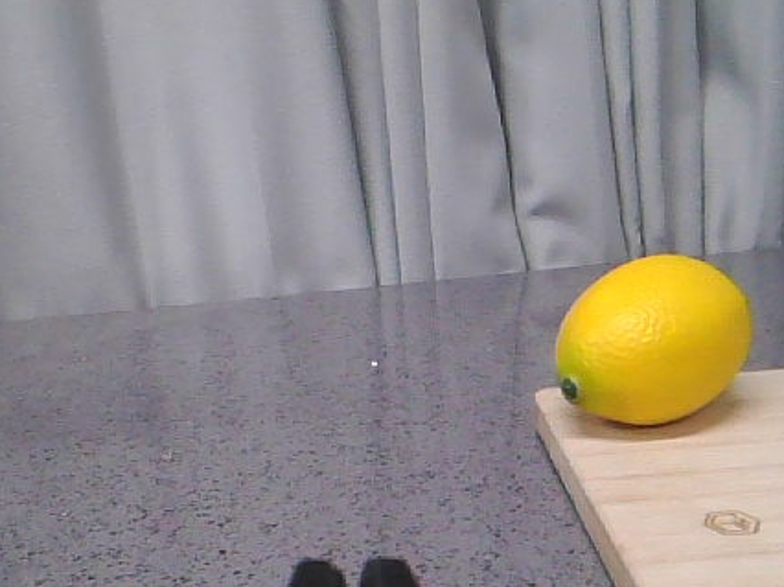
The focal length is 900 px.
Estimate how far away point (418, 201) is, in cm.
72.3
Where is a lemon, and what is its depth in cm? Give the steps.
Location: (652, 343)
Edges: (558, 339), (749, 339)
Span in the image = 749 - 558 = 191 px
True span ≈ 7.5 cm
Depth = focal length * true span / span in the image = 900 * 7.5 / 191 = 35.3 cm
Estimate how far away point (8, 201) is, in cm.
70.6
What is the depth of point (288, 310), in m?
0.697
